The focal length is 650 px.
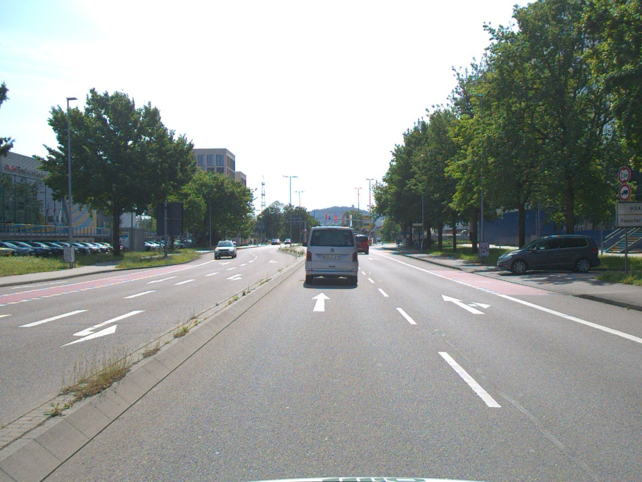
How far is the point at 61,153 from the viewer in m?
60.2

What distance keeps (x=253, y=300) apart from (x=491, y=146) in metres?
25.0

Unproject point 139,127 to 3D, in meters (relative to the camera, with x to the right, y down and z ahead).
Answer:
(-15.24, -9.04, 54.80)

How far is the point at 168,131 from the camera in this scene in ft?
189

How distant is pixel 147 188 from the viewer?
53553mm

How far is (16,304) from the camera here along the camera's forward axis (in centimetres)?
1833

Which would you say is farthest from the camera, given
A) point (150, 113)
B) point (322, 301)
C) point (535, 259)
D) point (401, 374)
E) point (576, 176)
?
point (150, 113)

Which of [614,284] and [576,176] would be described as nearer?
[614,284]

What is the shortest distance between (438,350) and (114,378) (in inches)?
183

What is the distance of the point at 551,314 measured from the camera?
14031 millimetres

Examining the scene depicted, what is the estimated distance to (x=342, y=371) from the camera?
25.5 feet

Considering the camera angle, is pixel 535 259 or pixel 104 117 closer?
pixel 535 259

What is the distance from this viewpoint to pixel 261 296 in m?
17.1

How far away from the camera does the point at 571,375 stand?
7536 millimetres

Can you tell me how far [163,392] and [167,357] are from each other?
46.1 inches

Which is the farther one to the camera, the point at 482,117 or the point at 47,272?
the point at 482,117

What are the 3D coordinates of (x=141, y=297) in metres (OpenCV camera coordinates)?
(-5.22, 1.56, 18.98)

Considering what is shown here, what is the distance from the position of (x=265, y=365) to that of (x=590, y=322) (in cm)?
749

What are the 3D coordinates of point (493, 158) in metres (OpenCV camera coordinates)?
(11.24, -5.12, 41.92)

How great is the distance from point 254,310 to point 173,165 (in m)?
45.7

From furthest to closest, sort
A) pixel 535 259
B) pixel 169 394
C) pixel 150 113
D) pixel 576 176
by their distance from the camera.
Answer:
pixel 150 113 > pixel 576 176 > pixel 535 259 > pixel 169 394

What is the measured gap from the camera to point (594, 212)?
37566 mm

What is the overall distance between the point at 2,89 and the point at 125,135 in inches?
926
